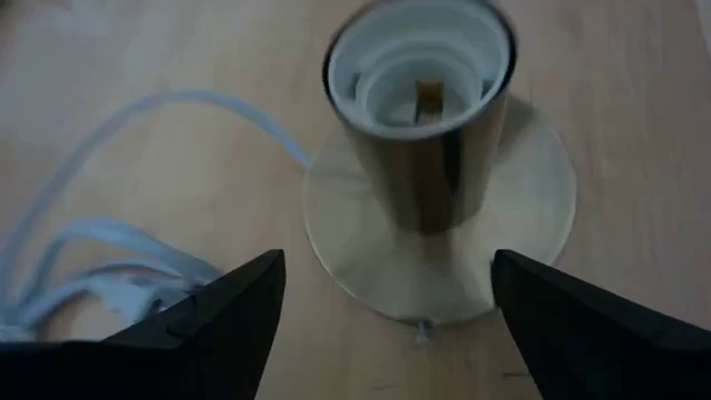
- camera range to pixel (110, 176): 19.2 centimetres
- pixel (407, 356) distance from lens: 12.4 centimetres
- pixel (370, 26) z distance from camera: 8.2 centimetres
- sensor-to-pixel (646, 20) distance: 15.3 centimetres
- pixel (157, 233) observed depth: 16.9 centimetres
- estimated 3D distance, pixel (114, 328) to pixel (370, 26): 16.2 centimetres
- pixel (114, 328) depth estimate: 15.5 centimetres
